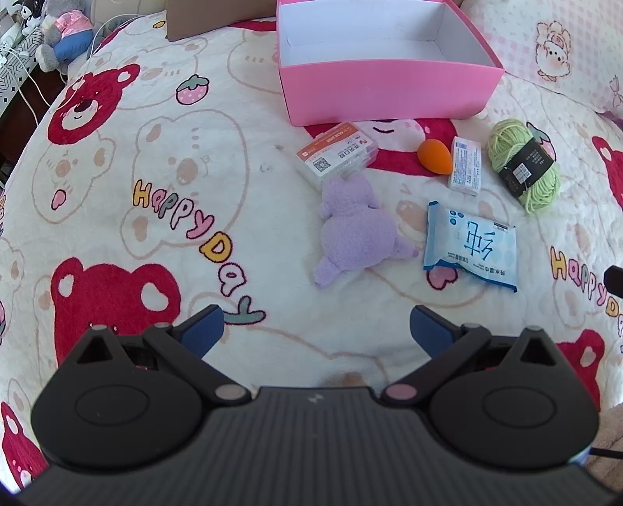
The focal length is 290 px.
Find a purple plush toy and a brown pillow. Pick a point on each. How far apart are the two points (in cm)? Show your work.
Purple plush toy: at (360, 236), depth ~ 27.7 cm
Brown pillow: at (189, 18), depth ~ 43.3 cm
Offset in the image plane ~ 55.4 cm
Depth offset = 43.3 - 27.7 = 15.6 cm
Straight-line distance = sqrt(offset in the image plane**2 + depth offset**2) = sqrt(55.4**2 + 15.6**2) = 57.6 cm
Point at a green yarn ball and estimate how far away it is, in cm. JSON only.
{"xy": [509, 136], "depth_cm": 28.4}
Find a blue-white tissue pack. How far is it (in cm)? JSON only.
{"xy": [477, 245], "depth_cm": 28.8}
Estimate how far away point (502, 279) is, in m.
0.275
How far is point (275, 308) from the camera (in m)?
0.288
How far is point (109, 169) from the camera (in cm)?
36.2
